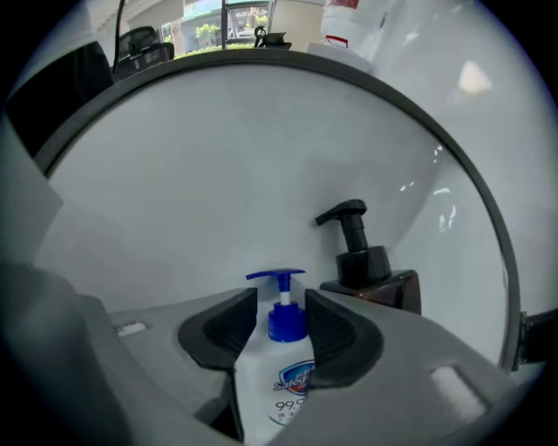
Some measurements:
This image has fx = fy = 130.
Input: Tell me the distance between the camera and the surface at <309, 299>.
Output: 4 inches.
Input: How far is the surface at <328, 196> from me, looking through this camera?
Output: 5 inches.
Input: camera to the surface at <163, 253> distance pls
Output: 4 inches.
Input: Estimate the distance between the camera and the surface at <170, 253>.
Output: 4 inches.
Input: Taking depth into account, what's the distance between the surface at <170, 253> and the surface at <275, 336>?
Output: 5 inches.
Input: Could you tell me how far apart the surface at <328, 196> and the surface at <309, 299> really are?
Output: 4 inches.
